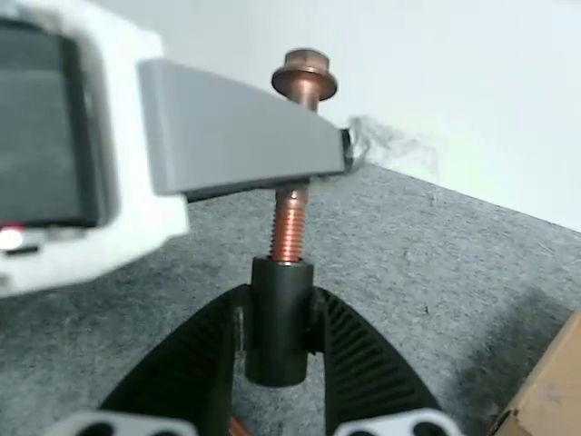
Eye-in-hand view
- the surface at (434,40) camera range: 16 inches.
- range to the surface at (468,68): 16 inches.
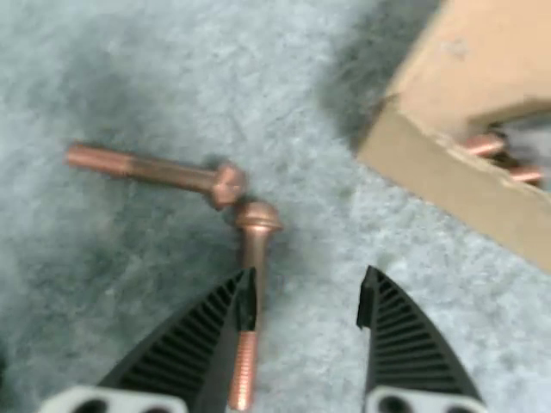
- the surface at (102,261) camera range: 6 inches.
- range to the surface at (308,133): 7 inches.
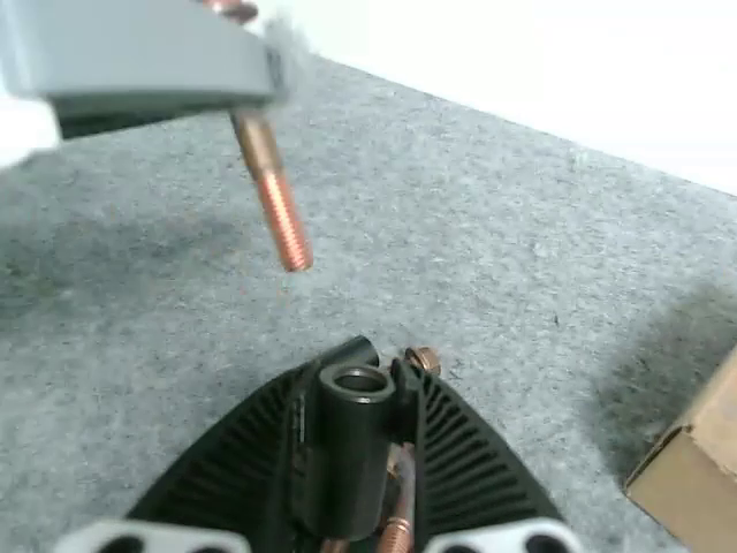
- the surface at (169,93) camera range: 4 inches.
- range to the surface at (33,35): 3 inches.
